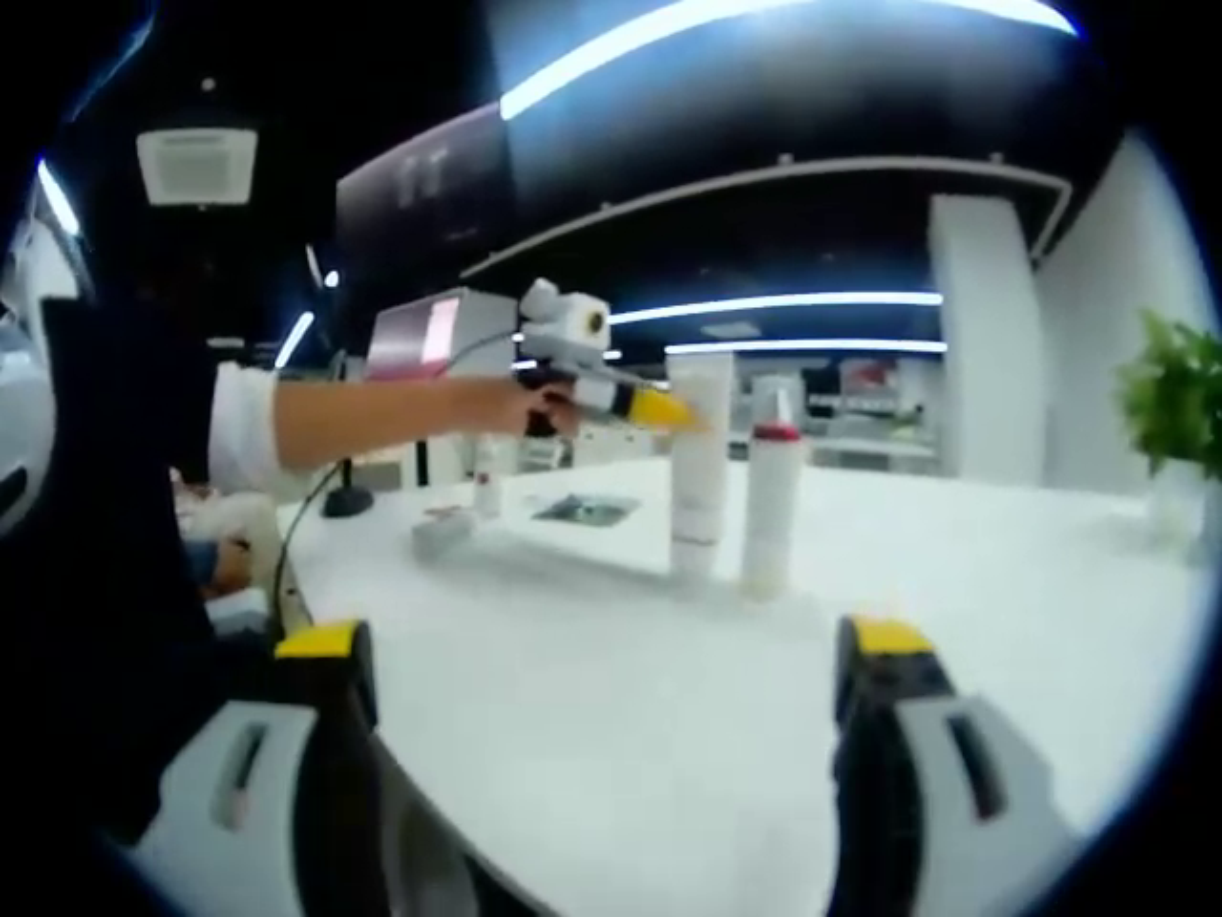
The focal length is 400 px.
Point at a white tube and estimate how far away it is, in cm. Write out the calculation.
Location: (701, 381)
Opposite edges: (673, 469), (726, 468)
Size in pixels = √((726 − 673)² + (469 − 468)²) = 53 px
Physical size ≈ 4.4 cm
Distance from the camera = focal length × physical size / size in pixels = 400 × 4.4 / 53 = 33.2 cm
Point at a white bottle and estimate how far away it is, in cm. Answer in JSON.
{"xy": [778, 449], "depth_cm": 26.9}
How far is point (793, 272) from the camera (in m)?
3.85
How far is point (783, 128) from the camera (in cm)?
174.6
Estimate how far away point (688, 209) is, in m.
3.08
